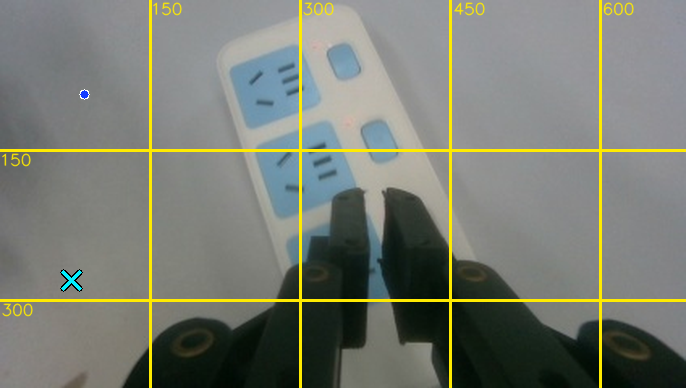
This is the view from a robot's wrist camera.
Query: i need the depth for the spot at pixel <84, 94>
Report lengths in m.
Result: 0.195 m
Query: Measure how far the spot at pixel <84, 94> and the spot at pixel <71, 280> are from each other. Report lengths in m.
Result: 0.102 m
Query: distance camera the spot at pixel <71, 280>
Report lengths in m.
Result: 0.168 m
